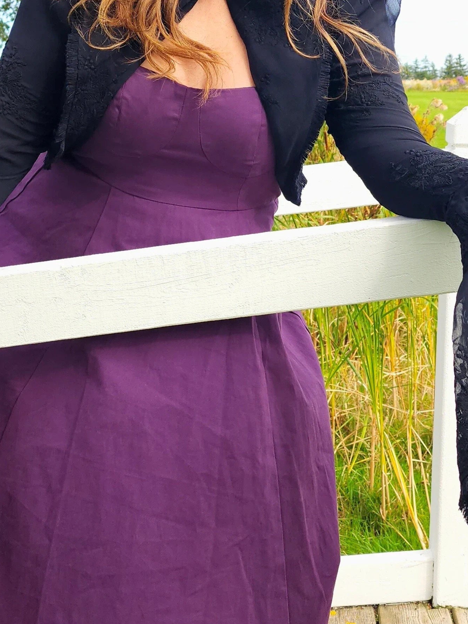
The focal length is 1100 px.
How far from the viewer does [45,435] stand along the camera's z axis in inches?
58.3

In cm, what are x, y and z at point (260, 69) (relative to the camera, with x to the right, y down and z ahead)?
(4, -37, 168)

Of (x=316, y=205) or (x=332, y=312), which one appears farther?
(x=332, y=312)

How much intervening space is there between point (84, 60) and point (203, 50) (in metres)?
0.18

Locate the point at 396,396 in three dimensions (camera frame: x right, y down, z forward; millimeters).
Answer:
(536, 278, 3636)

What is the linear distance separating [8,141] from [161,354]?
0.41 meters

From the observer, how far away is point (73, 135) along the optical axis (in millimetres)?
1631

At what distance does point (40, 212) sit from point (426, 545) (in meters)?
2.02

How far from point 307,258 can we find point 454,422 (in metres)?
0.98

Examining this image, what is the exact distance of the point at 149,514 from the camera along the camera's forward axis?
4.75ft

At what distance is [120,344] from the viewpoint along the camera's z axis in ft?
4.95

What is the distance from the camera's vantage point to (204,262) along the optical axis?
1339 mm

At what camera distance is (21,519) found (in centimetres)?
146

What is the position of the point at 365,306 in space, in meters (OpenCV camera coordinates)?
(0.41, -0.02, 3.44)

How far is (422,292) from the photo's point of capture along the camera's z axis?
1400 mm

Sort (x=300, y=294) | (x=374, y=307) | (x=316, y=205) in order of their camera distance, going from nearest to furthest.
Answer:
(x=300, y=294)
(x=316, y=205)
(x=374, y=307)

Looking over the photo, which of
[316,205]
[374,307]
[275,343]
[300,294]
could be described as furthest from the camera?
[374,307]

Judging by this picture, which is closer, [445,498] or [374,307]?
[445,498]

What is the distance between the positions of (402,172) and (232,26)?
1.29ft

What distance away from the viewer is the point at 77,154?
5.53 ft

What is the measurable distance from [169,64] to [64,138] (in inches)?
7.7

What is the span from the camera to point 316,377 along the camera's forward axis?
173 centimetres

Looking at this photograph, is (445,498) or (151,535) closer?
(151,535)
